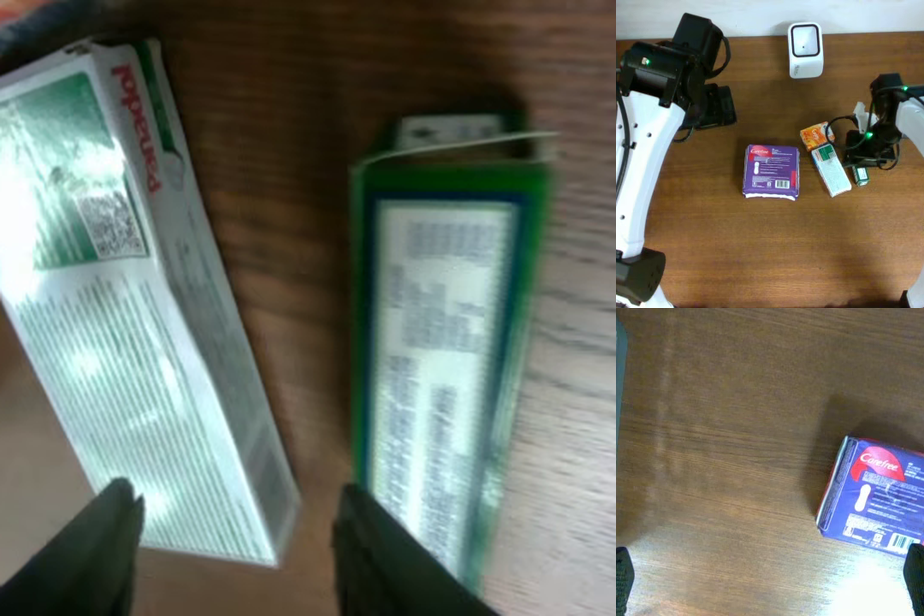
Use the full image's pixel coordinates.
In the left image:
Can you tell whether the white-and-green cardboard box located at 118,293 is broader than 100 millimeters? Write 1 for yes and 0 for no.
0
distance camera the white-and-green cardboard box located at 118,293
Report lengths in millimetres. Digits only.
113
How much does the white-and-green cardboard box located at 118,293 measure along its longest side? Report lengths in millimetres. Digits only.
121
